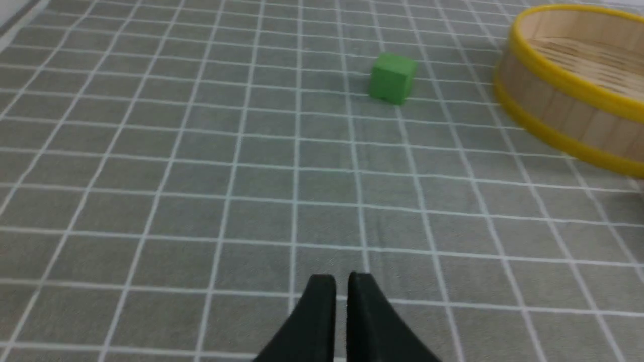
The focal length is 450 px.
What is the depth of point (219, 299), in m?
0.262
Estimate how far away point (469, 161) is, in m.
0.382
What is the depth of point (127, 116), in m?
0.375
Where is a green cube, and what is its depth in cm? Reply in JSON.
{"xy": [392, 77], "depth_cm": 41.2}
